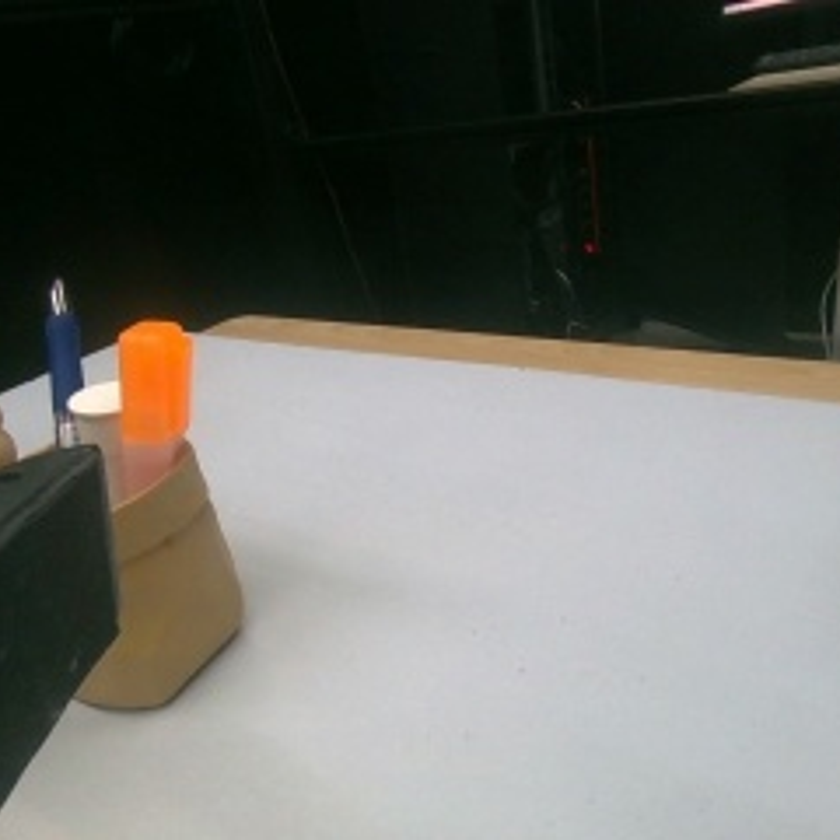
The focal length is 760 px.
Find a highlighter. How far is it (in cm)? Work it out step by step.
Pixel: (152, 341)
Endpoints: (155, 323), (155, 481)
Apparent size = 481 − 323 = 158 px
Actual size ≈ 5.1 cm
Distance from the camera = focal length × actual size / apparent size = 760 × 5.1 / 158 = 24.5 cm
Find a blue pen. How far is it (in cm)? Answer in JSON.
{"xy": [64, 337], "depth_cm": 29.1}
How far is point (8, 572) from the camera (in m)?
0.068
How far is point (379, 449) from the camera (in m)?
0.415
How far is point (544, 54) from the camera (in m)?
2.050
